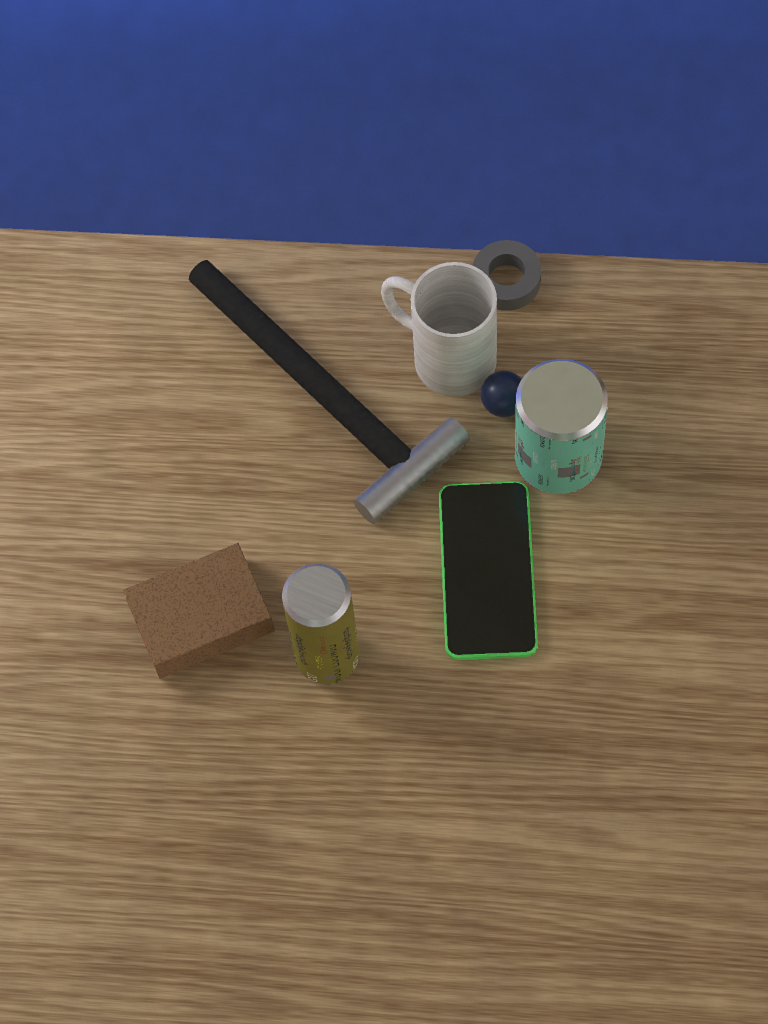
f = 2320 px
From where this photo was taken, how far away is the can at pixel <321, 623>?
1.77 m
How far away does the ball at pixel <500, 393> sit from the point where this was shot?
1.95 m
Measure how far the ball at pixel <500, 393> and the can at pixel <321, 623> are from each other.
0.30 m
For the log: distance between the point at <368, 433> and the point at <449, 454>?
0.07 m
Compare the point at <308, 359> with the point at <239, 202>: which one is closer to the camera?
the point at <308, 359>
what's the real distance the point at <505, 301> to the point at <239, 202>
0.60 m
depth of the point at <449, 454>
1.96 m
